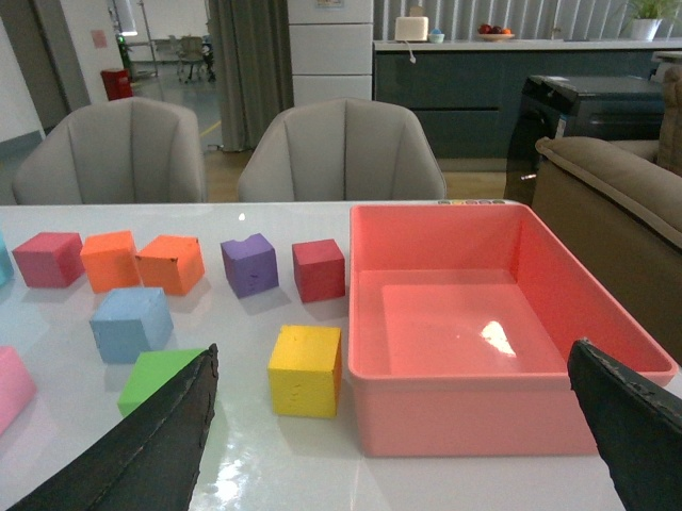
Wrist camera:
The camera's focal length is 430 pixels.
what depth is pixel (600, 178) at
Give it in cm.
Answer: 126.8 cm.
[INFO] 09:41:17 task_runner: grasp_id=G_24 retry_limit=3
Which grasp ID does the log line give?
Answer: The grasp ID in the log line is G_24.
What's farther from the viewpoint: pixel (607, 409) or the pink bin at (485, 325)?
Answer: The pink bin at (485, 325).
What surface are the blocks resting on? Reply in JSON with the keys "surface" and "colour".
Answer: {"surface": "table", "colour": "white"}
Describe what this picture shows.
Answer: Several coloured blocks and an empty pink bin sit on a white table, with two grey chairs behind it and black gripper fingers in the foreground.
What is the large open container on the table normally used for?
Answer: It is normally used for holding and storing things.
